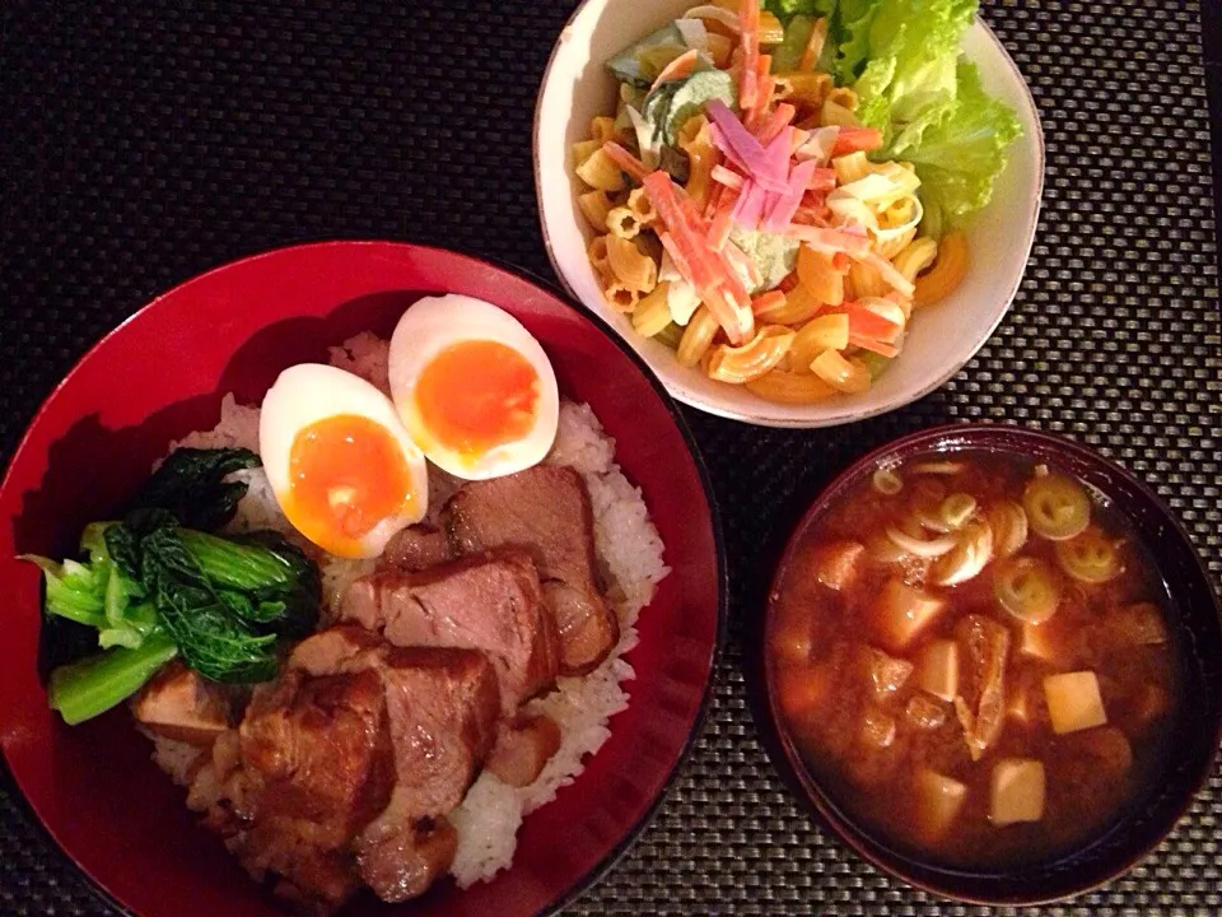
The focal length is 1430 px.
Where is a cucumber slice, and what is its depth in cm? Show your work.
Pixel: (632, 56)
Edges: (616, 78), (677, 28)
Span in pixels = √((677 - 616)² + (78 - 28)²) = 79 px
True span ≈ 2.2 cm
Depth = focal length · true span / span in pixels = 1430 · 2.2 / 79 = 39.8 cm
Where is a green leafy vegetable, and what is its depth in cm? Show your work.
Pixel: (178, 587)
Edges: (51, 679), (278, 534)
Span in pixels = √((278 - 51)² + (679 - 534)²) = 269 px
True span ≈ 7.0 cm
Depth = focal length · true span / span in pixels = 1430 · 7.0 / 269 = 37.2 cm
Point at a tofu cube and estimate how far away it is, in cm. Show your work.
Pixel: (937, 801)
Edges: (936, 837), (938, 773)
Span in pixels = √((938 - 936)² + (837 - 773)²) = 64 px
True span ≈ 1.7 cm
Depth = focal length · true span / span in pixels = 1430 · 1.7 / 64 = 38.0 cm
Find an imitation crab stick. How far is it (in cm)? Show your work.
Pixel: (700, 259)
Edges: (649, 173), (747, 339)
Span in pixels = √((747 - 649)² + (339 - 173)²) = 193 px
True span ≈ 5.2 cm
Depth = focal length · true span / span in pixels = 1430 · 5.2 / 193 = 38.5 cm
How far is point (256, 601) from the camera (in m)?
0.38
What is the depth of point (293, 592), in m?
0.39
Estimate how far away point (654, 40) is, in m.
0.40
